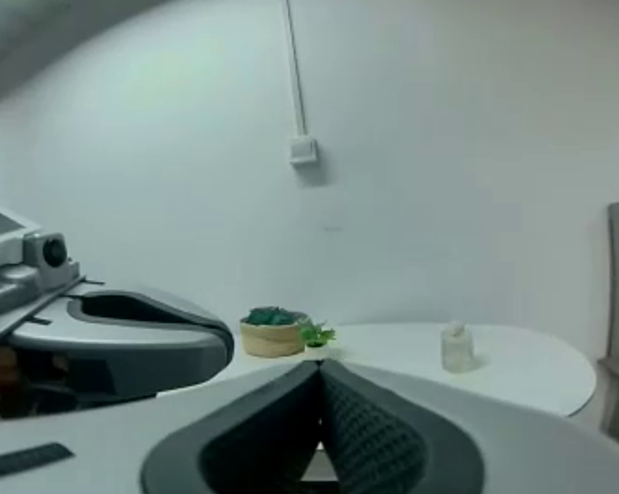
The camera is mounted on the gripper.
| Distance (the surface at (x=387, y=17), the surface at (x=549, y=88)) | 0.674 meters |
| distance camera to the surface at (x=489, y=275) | 0.844 meters |
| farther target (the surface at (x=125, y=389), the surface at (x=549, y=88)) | the surface at (x=549, y=88) |
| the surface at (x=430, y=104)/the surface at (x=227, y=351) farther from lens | the surface at (x=430, y=104) |
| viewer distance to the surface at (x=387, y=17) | 0.825 meters |
